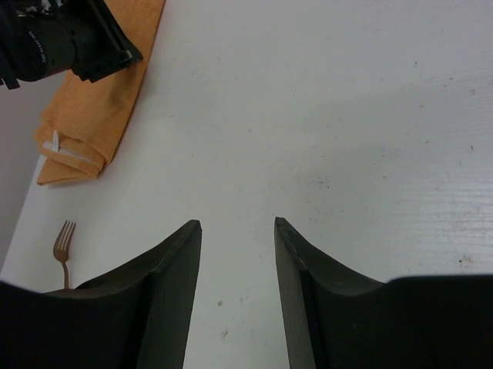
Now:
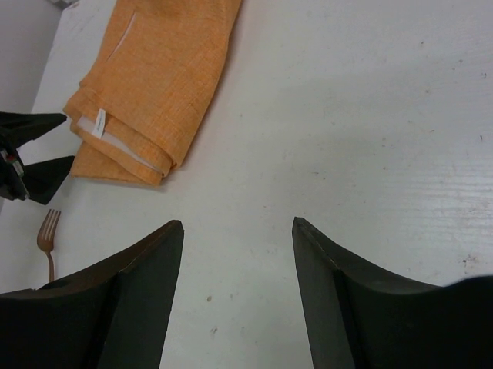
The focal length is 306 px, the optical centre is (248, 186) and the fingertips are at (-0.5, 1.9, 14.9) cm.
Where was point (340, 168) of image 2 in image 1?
[343, 177]
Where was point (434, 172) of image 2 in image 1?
[430, 180]
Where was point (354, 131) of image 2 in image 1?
[355, 143]
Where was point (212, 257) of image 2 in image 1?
[223, 263]
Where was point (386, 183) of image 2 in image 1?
[385, 190]
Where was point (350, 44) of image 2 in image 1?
[349, 64]
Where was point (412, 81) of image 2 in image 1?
[407, 98]
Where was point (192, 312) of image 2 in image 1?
[204, 317]
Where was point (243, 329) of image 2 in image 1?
[252, 332]
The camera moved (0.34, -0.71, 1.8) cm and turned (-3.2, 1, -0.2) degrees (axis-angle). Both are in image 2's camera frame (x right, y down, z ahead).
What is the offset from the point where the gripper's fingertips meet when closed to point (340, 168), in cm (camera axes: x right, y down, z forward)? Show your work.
In image 1: (343, 177)
Lens distortion: small
With the camera's turn undone = (343, 177) rotated by (3.2, -1, 0.2) degrees = (338, 160)
Parallax in y = 160 - 168 = -8 px, too small to triangulate
Estimated depth ~ 22.9 cm
Right of the camera = (x - centre x) * depth / focal length = (340 - 248) * 22.9 / 306 = 6.9 cm
Down from the camera = (y - centre y) * depth / focal length = (168 - 186) * 22.9 / 306 = -1.3 cm
From the fingertips = (right, down, depth) - fingertips = (6.9, -1.3, 22.9) - (-0.5, 1.9, 14.9) = (7.4, -3.2, 8.0) cm
If I closed now, would that point be between the fingertips? no
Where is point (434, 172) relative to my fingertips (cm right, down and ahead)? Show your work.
In image 1: (430, 180)
Lens distortion: small
With the camera's turn undone = (430, 180) rotated by (3.2, -1, 0.2) degrees = (423, 164)
Parallax in x = 423 - 434 = -11 px
Pixels from centre = 423 - 248 = 175 px
Depth = (focal length * move right - pixels from centre * move ahead) / parallax = (306 * 0.34 - 175 * 1.8) / (-11) = (104.04 - 315) / (-11) = -210.96 / (-11) = 19.2 cm
Right of the camera ~ 11.9 cm
Down from the camera ~ -0.9 cm
From the fingertips = (right, down, depth) - fingertips = (11.9, -0.9, 19.2) - (-0.5, 1.9, 14.9) = (12.4, -2.8, 4.3) cm
If I closed now, would that point be between the fingertips? no
